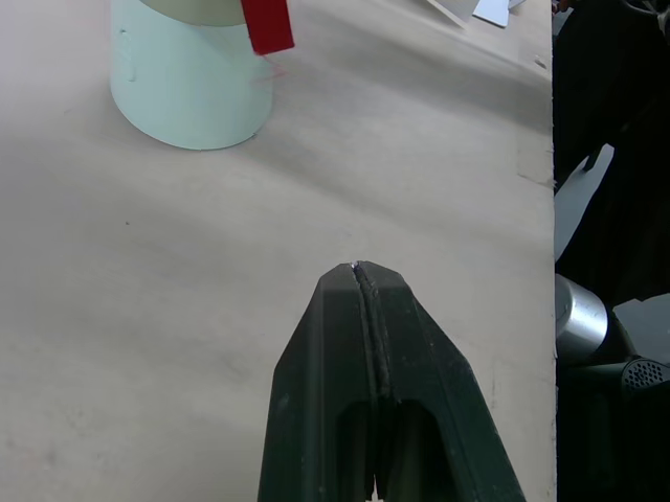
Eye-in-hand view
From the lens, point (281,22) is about 143 millimeters away.
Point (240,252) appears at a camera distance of 173 millimeters.
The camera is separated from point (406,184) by 224 millimeters.
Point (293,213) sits 193 millimeters from the camera.
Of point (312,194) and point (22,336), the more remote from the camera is point (312,194).
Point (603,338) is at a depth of 337 millimeters.
